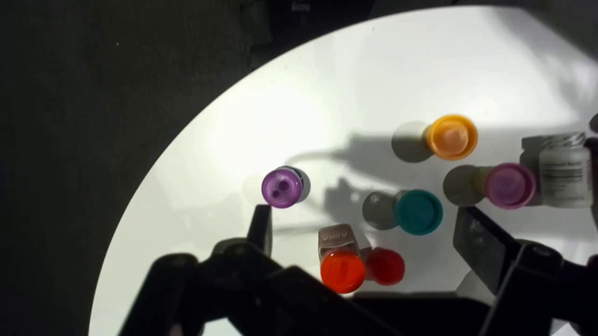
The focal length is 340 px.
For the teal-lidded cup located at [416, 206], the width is 2.1 inches.
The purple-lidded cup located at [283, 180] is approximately 1.8 inches in width.
